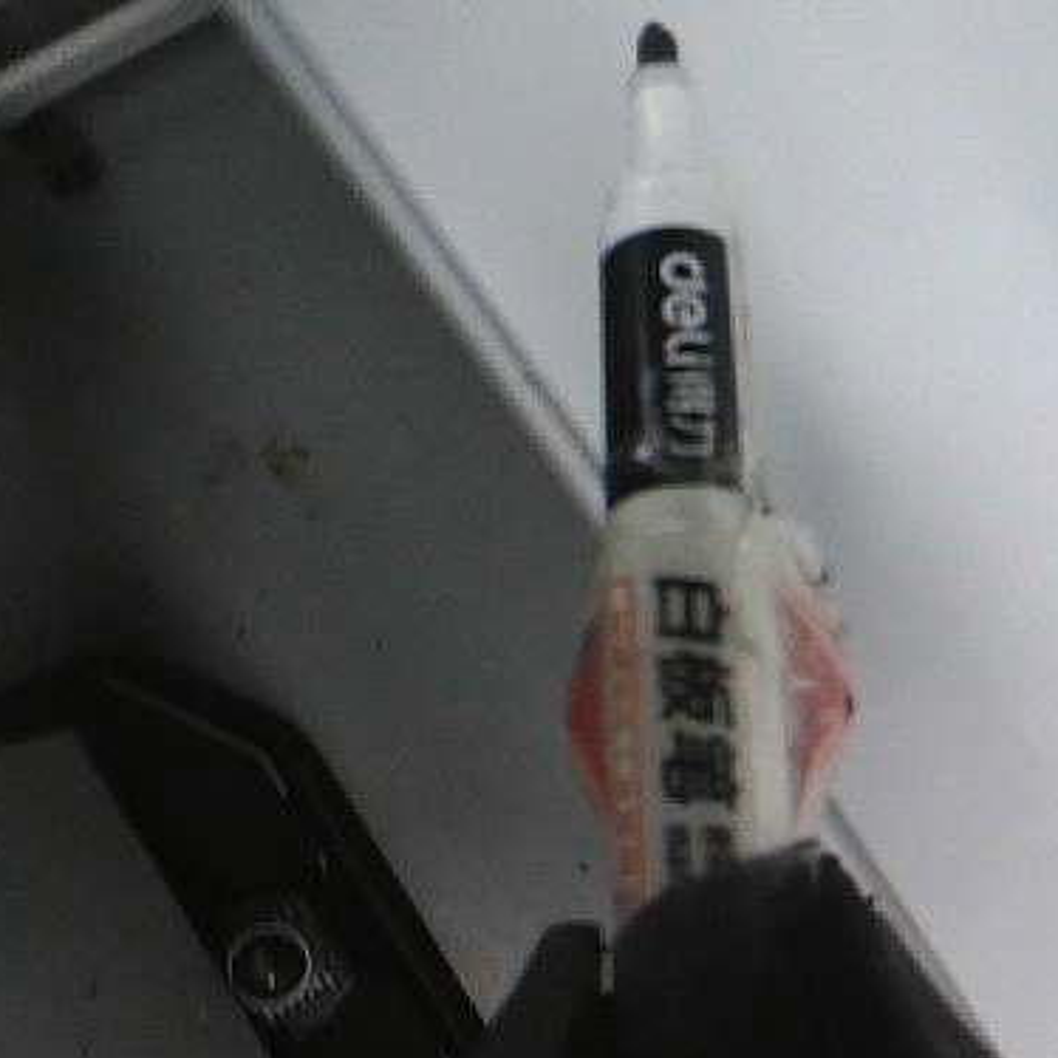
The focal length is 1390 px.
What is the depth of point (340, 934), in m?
0.90
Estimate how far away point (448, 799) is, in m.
1.04
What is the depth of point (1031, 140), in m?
0.26
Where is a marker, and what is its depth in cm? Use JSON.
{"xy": [711, 691], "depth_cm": 12.3}
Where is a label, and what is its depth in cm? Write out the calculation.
Location: (666, 281)
Endpoints: (602, 367), (732, 362)
Size in the image = sqrt((732 - 602)**2 + (367 - 362)**2) = 130 px
Actual size ~ 1.3 cm
Distance = focal length * actual size / size in the image = 1390 * 1.3 / 130 = 13.9 cm
